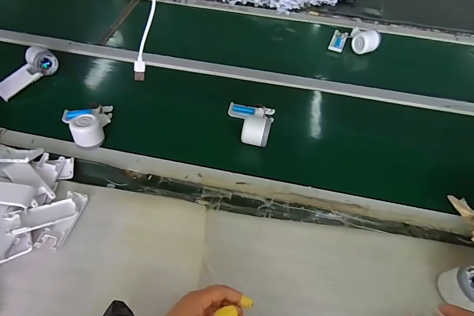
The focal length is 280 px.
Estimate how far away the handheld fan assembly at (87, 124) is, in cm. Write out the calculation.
Edges: (61, 120), (111, 120)
True size ≈ 10.4 cm
Apparent size = 111 - 61 = 50 px
Depth = focal length * true size / apparent size = 280 * 10.4 / 50 = 58.2 cm
